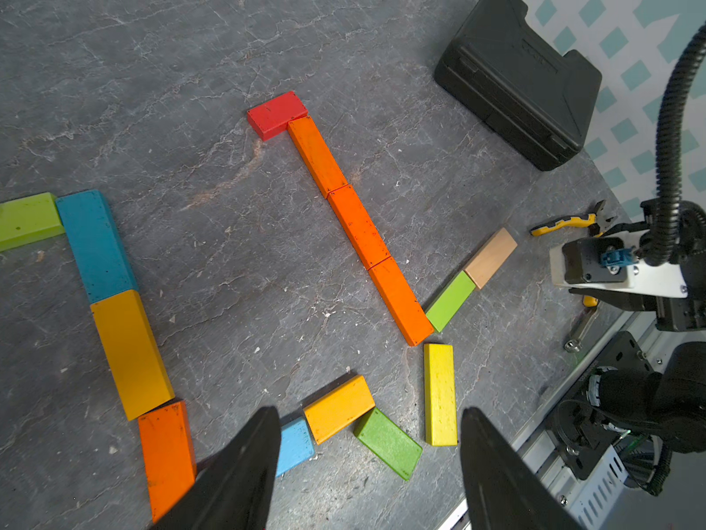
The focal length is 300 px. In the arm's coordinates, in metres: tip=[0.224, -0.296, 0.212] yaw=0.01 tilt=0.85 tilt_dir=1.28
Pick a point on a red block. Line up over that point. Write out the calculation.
Red block: at (268, 118)
Where the gripper would land: (299, 387)
Gap right in the image ≈ -0.052 m
Gap up in the image ≈ 0.258 m
Image right, in the arm's axes = (cos(yaw), sin(yaw)) = (cos(0.01), sin(0.01)) = (1.000, 0.010)
Image up, in the arm's axes = (-sin(yaw), cos(yaw)) = (-0.010, 1.000)
Move = gap right · image right + gap up · image up = -0.052 · (1.000, 0.010) + 0.258 · (-0.010, 1.000) = (-0.055, 0.257) m
New position = tip + move = (0.224, -0.296) + (-0.055, 0.257) = (0.169, -0.039) m
Distance to move = √((-0.055)² + 0.257²) = 0.263 m
Already lined up (within 0.02 m)? 0.263 ≥ 0.02, so no
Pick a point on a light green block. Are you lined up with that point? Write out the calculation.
Light green block: at (459, 289)
Where the gripper would land: (299, 387)
Gap right in the image ≈ 0.174 m
Gap up in the image ≈ 0.094 m
Image right, in the arm's axes = (cos(yaw), sin(yaw)) = (cos(0.01), sin(0.01)) = (1.000, 0.010)
Image up, in the arm's axes = (-sin(yaw), cos(yaw)) = (-0.010, 1.000)
Move = gap right · image right + gap up · image up = 0.174 · (1.000, 0.010) + 0.094 · (-0.010, 1.000) = (0.173, 0.096) m
New position = tip + move = (0.224, -0.296) + (0.173, 0.096) = (0.397, -0.200) m
Distance to move = √(0.173² + 0.096²) = 0.198 m
Lined up (within 0.02 m)? 0.198 ≥ 0.02, so no
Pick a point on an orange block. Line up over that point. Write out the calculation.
Orange block: at (395, 289)
Where the gripper would land: (299, 387)
Gap right in the image ≈ 0.093 m
Gap up in the image ≈ 0.088 m
Image right, in the arm's axes = (cos(yaw), sin(yaw)) = (cos(0.01), sin(0.01)) = (1.000, 0.010)
Image up, in the arm's axes = (-sin(yaw), cos(yaw)) = (-0.010, 1.000)
Move = gap right · image right + gap up · image up = 0.093 · (1.000, 0.010) + 0.088 · (-0.010, 1.000) = (0.092, 0.089) m
New position = tip + move = (0.224, -0.296) + (0.092, 0.089) = (0.316, -0.207) m
Distance to move = √(0.092² + 0.089²) = 0.128 m
Already lined up (within 0.02 m)? 0.128 ≥ 0.02, so no
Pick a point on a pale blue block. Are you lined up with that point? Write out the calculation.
Pale blue block: at (97, 249)
Where the gripper would land: (299, 387)
Gap right in the image ≈ -0.171 m
Gap up in the image ≈ 0.103 m
Image right, in the arm's axes = (cos(yaw), sin(yaw)) = (cos(0.01), sin(0.01)) = (1.000, 0.010)
Image up, in the arm's axes = (-sin(yaw), cos(yaw)) = (-0.010, 1.000)
Move = gap right · image right + gap up · image up = -0.171 · (1.000, 0.010) + 0.103 · (-0.010, 1.000) = (-0.172, 0.101) m
New position = tip + move = (0.224, -0.296) + (-0.172, 0.101) = (0.052, -0.195) m
Distance to move = √((-0.172)² + 0.101²) = 0.199 m
Lined up (within 0.02 m)? 0.199 ≥ 0.02, so no
